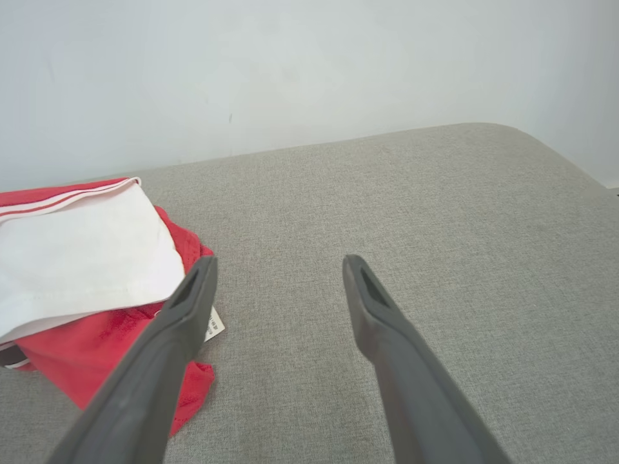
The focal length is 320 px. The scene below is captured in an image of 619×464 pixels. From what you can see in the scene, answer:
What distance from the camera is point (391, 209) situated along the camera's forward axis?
0.306 meters

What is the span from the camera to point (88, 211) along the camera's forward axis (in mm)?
197

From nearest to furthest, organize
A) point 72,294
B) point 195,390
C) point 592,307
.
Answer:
1. point 72,294
2. point 195,390
3. point 592,307

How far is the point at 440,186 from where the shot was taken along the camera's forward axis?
334 mm

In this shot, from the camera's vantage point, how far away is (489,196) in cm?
31.9

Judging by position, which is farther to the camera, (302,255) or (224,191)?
(224,191)

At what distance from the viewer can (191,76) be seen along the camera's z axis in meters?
0.491

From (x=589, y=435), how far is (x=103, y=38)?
66.7 centimetres

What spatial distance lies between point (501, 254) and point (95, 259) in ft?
0.971

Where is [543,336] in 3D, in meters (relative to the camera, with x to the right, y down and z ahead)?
(0.154, 0.069, 0.215)

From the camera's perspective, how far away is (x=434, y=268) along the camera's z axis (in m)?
0.255

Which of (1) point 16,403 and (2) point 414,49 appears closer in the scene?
(1) point 16,403

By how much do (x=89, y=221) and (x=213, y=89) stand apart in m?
0.390

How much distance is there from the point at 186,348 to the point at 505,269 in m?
0.253

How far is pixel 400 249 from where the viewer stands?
0.269 meters

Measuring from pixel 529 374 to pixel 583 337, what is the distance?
51mm

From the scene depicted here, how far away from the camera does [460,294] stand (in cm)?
23.7

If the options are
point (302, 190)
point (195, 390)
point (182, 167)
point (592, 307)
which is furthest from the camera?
point (182, 167)

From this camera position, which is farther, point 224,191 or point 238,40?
point 238,40

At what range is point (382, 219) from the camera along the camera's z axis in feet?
0.973

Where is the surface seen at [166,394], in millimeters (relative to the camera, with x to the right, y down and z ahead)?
(-31, 35, 67)

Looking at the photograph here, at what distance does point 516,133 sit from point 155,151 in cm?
58.1

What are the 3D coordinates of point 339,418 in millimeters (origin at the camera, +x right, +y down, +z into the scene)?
(17, 109, 186)
